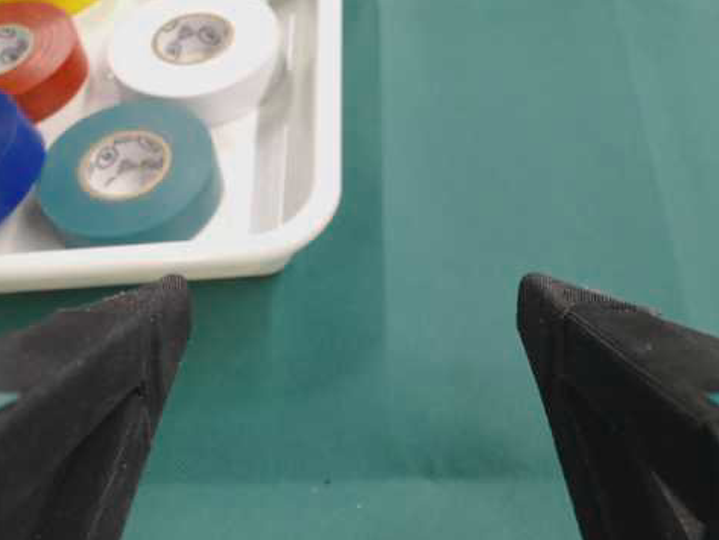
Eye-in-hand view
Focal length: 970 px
Tell me which of the spot at x=66, y=79 and the spot at x=213, y=476 sits nearer to the lens. Answer: The spot at x=213, y=476, it seems.
depth from camera for the spot at x=409, y=496 Answer: Around 304 mm.
How far is the spot at x=595, y=481 from where the picture was taken? Answer: 132 mm, roughly.
Camera distance of the spot at x=310, y=397? Answer: 329 mm from the camera.
Is the spot at x=133, y=137 or the spot at x=289, y=511 the nearer one? Answer: Looks like the spot at x=289, y=511.
distance from the spot at x=310, y=397 to the spot at x=409, y=496? Answer: ~49 mm
Calculate the distance from the spot at x=213, y=476 to the spot at x=133, y=137. Answer: They're about 150 mm apart.
